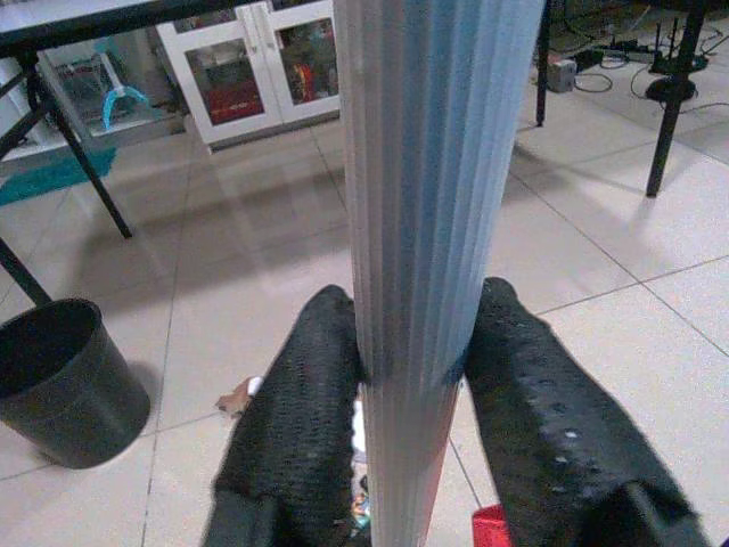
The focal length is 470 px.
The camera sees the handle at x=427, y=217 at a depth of 60 mm.
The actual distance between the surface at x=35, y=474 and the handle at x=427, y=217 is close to 1135 mm.
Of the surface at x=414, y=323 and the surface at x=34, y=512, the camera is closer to the surface at x=414, y=323.
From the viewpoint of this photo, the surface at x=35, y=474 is 897 mm away.
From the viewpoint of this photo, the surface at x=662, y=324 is 912 mm away.
